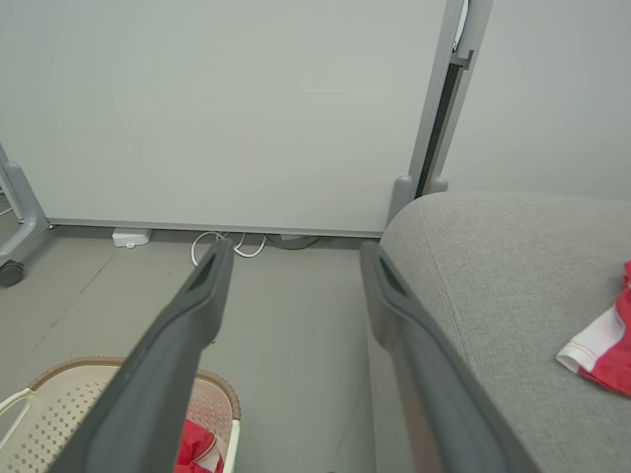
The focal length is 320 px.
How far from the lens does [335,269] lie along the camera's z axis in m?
0.829

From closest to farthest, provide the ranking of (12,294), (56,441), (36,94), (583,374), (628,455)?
(628,455)
(583,374)
(56,441)
(36,94)
(12,294)

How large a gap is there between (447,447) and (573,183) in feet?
2.952

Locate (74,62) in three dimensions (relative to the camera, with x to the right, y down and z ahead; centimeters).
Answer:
(-47.7, -34.5, 59.3)

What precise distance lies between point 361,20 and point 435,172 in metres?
0.348

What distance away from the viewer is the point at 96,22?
1.812 feet

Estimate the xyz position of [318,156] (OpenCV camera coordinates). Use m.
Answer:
(0.005, -0.177, 0.713)

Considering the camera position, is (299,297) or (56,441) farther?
(299,297)

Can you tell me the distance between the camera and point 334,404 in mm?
554

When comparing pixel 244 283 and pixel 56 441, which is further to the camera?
pixel 244 283

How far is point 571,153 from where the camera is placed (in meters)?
0.694

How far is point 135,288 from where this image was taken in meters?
0.743

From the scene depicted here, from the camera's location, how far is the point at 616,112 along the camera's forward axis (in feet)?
2.083

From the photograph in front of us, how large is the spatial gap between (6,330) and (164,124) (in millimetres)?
550

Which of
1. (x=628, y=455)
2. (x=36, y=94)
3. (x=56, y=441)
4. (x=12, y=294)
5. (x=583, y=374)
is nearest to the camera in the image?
(x=628, y=455)

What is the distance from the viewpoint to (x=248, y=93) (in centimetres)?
63.3

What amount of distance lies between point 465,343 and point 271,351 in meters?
0.437

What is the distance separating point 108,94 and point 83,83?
53 millimetres

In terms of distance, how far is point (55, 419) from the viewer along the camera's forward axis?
420 millimetres

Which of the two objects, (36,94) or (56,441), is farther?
(36,94)

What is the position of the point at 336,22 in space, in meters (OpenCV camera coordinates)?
(0.037, -0.380, 0.561)

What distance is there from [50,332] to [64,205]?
0.342 metres

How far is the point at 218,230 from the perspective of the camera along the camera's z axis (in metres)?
0.836
